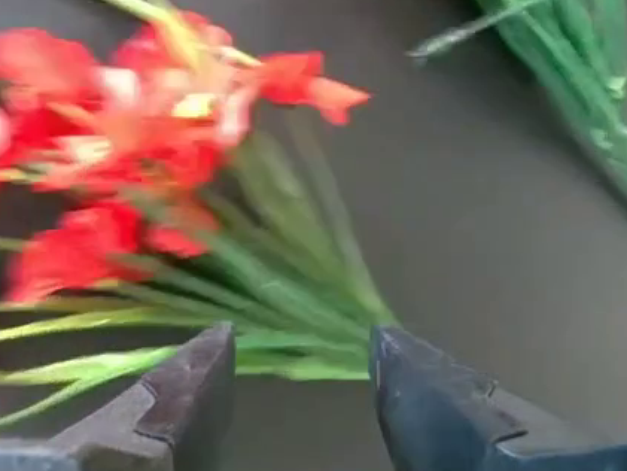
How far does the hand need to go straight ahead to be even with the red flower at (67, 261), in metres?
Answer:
Counting only the direction the gripper points, the red flower at (67, 261) is ahead of the jaw tips by 0.018 metres.
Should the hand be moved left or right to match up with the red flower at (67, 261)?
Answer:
Relative to the end effector, the red flower at (67, 261) falls on the left.
